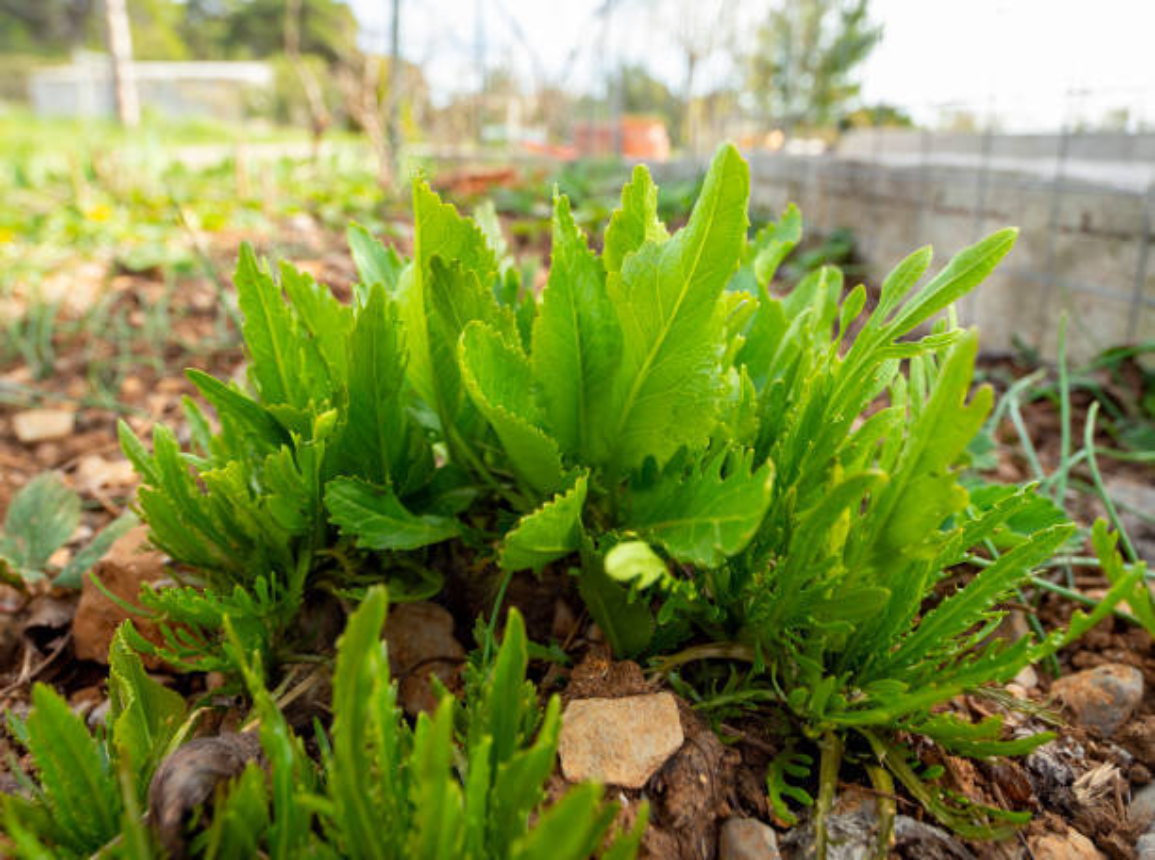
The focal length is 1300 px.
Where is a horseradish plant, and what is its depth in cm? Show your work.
Location: (629, 464)
Edges: (131, 434), (1135, 578)
Apparent span = sqrt((1135 - 131)**2 + (578 - 434)**2) = 1014 px
Real span ~ 36.0 cm
Depth = focal length * real span / apparent span = 1300 * 36.0 / 1014 = 46.2 cm
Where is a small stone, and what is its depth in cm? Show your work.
Location: (125, 587)
Edges: (89, 659), (146, 527)
Apparent span = sqrt((146 - 89)**2 + (659 - 527)**2) = 144 px
Real span ~ 5.8 cm
Depth = focal length * real span / apparent span = 1300 * 5.8 / 144 = 52.4 cm
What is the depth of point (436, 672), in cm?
48.9
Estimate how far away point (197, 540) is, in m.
0.484
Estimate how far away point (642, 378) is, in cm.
45.4
